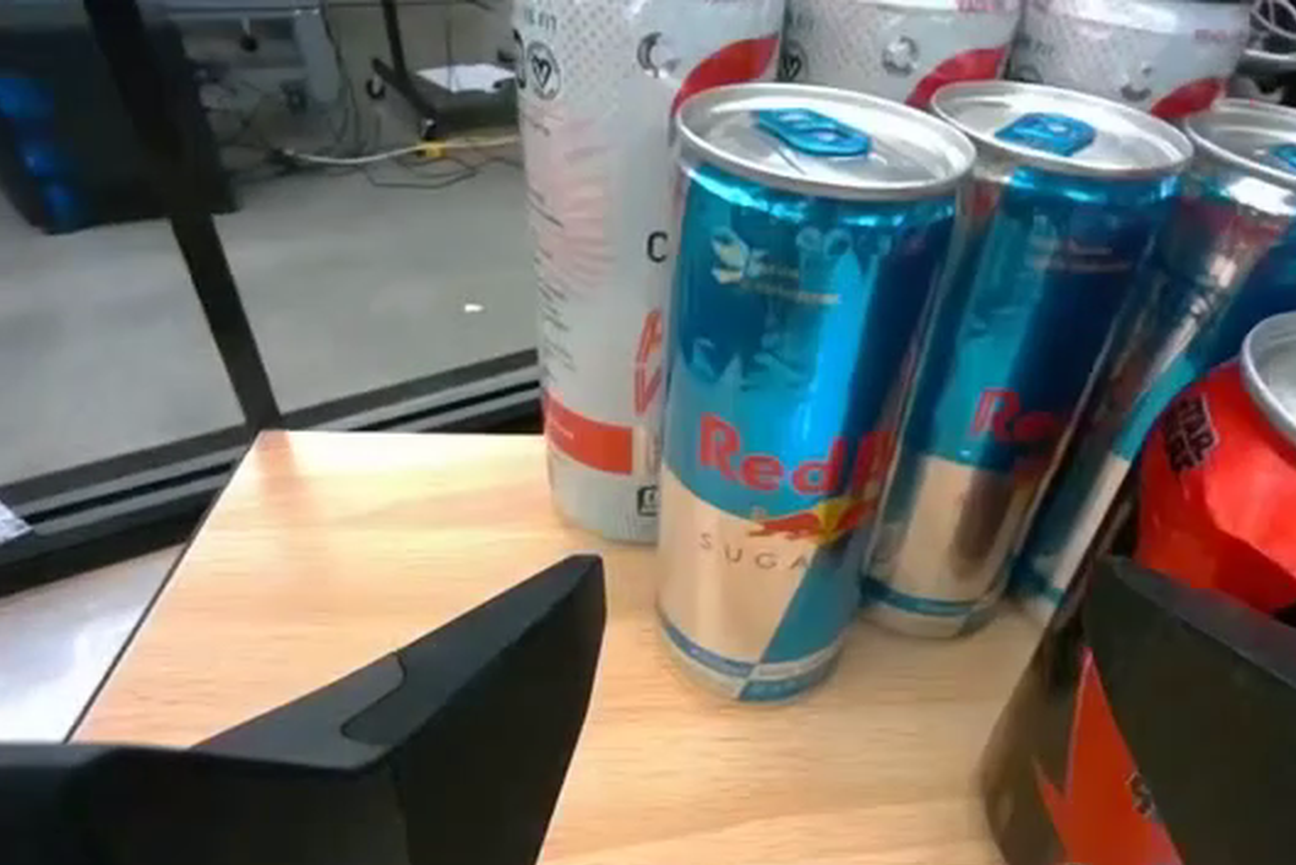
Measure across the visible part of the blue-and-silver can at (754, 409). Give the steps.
Real size ≈ 13.5 cm
Opposite edges: (687, 667), (838, 91)
Size in pixels = √((838 - 687)² + (667 - 91)²) = 595 px
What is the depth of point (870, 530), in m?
0.180
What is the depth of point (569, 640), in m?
0.092
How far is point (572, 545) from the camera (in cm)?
23.8
